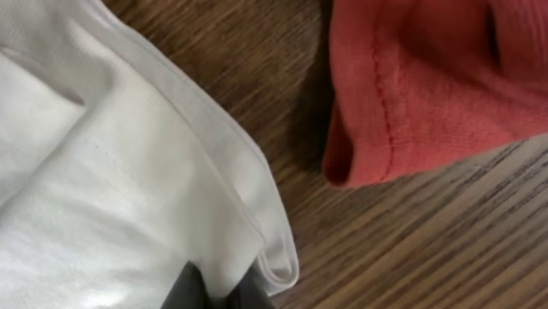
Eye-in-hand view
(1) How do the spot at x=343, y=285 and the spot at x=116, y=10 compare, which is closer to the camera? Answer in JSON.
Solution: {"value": "spot at x=116, y=10"}
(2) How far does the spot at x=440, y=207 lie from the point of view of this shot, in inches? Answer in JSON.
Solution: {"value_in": 4.1}
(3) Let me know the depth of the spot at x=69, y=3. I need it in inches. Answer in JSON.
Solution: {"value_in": 2.8}
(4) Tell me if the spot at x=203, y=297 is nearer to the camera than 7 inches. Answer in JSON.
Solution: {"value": true}
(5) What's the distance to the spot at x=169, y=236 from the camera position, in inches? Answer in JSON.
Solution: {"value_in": 3.6}
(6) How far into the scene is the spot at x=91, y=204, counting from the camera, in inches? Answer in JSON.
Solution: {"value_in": 3.4}
